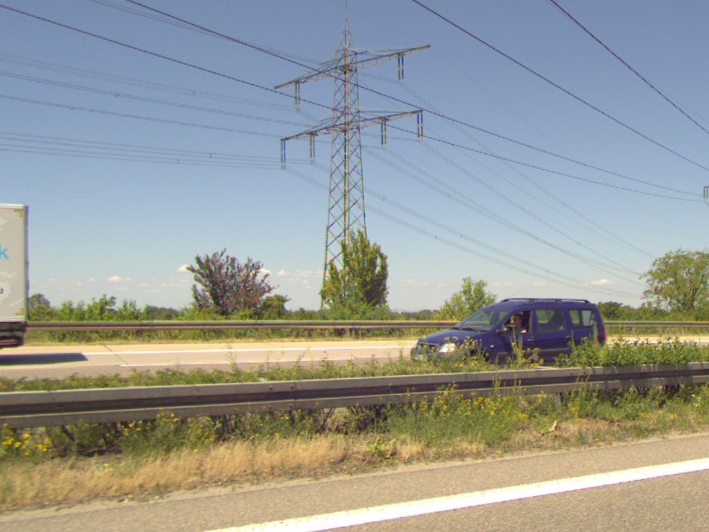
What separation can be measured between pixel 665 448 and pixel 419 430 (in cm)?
251

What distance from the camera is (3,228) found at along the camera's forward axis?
16.1m

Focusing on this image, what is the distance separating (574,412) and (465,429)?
142 cm

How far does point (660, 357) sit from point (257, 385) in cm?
585

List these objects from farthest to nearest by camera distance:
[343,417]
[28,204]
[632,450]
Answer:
[28,204] > [343,417] > [632,450]

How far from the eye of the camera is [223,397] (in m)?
6.78

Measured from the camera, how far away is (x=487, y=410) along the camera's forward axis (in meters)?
7.48

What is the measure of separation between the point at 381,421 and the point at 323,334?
1898 cm

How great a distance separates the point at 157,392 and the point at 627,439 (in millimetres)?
4804

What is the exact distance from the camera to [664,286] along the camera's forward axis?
195 ft

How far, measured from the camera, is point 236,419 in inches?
272

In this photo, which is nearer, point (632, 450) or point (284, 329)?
point (632, 450)

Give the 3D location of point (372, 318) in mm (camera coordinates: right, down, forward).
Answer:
(744, 2060, 27704)

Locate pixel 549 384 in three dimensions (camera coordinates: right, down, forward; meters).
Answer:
(2.50, 1.46, 8.47)

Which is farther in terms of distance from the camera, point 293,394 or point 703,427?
point 703,427

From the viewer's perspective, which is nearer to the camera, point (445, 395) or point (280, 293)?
point (445, 395)

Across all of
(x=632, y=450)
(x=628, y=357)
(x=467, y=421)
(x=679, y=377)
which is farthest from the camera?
(x=679, y=377)

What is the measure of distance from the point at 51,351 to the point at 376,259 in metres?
17.7

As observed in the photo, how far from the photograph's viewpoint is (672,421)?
26.4 ft

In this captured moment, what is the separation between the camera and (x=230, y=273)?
32.5 m

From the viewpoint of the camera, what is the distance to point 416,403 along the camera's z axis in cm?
747

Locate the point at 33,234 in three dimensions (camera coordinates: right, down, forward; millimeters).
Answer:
(-7306, -663, 16344)

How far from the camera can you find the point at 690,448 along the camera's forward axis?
21.4ft
